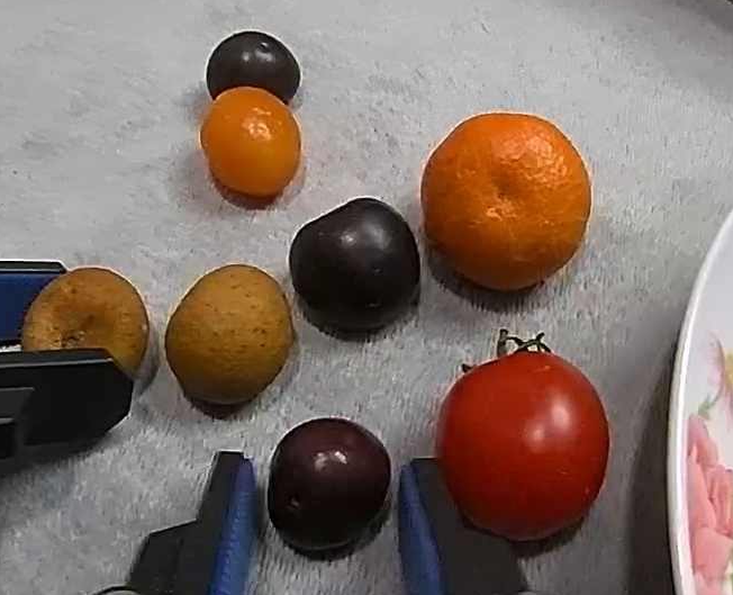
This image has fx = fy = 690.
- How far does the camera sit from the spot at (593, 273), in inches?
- 6.1 in.
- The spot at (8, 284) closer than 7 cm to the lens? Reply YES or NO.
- NO.
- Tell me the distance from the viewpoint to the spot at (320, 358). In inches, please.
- 5.7 in.
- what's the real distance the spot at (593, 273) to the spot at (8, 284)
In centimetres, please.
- 13.1 cm.
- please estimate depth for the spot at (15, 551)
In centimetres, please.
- 11.8 cm.
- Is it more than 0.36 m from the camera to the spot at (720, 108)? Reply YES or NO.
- NO.
